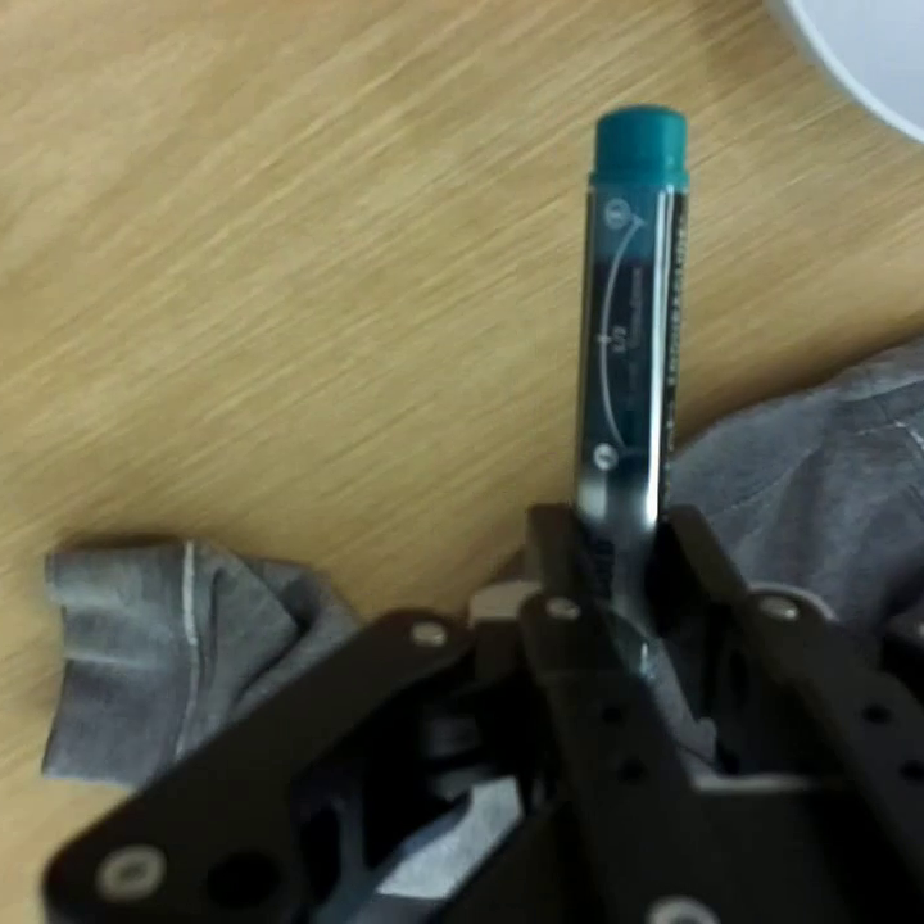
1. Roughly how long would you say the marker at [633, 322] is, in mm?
I make the marker at [633, 322] about 78 mm.
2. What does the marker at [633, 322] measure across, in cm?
Approximately 1.5 cm.
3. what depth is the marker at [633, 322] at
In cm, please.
Close to 14.5 cm.
